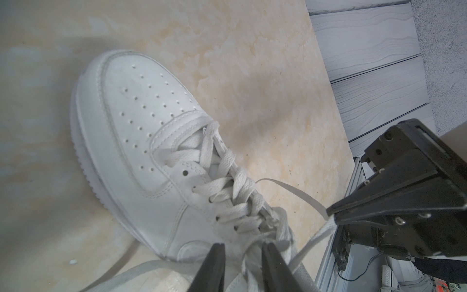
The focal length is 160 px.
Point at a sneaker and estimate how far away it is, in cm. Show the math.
Position in the image: (164, 175)
Edges: (122, 224), (219, 135)
Apparent size = √((219 − 122)² + (224 − 135)²) = 132 px
True size ≈ 9.7 cm
Depth = focal length × true size ÷ apparent size = 160 × 9.7 ÷ 132 = 11.8 cm
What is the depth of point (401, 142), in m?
0.136
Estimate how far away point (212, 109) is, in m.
0.215
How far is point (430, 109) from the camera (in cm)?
48.2
